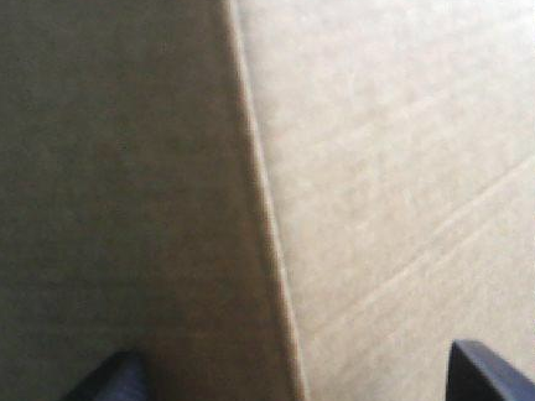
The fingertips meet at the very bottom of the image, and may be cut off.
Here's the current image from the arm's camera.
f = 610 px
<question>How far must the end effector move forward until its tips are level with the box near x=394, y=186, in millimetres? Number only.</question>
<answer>24</answer>
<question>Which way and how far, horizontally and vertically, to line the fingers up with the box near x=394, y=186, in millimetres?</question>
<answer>21 to the right, 35 up</answer>
